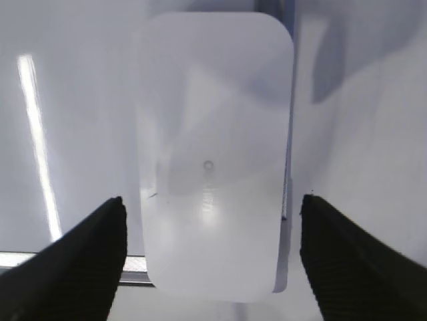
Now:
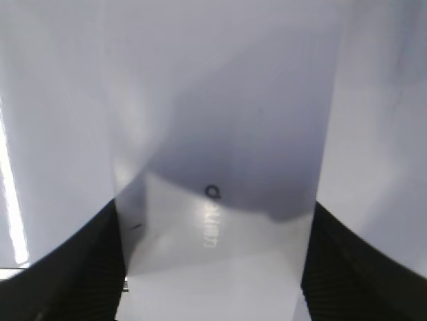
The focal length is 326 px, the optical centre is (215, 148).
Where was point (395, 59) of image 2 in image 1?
out of view
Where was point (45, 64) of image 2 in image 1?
out of view
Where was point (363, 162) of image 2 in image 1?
out of view
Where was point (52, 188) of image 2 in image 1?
[10, 151]
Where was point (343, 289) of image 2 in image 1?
on the gripper
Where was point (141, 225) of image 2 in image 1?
moved
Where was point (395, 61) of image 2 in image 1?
out of view
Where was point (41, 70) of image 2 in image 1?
out of view
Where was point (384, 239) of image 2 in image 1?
out of view
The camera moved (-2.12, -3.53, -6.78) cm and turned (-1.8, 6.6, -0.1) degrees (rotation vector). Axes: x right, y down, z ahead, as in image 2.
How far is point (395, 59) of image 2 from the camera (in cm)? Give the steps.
In image 1: out of view, so can't triangulate
Depth by eye ≈ 22.4 cm
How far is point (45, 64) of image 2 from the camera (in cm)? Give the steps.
In image 1: out of view, so can't triangulate
Depth by eye ≈ 22.2 cm
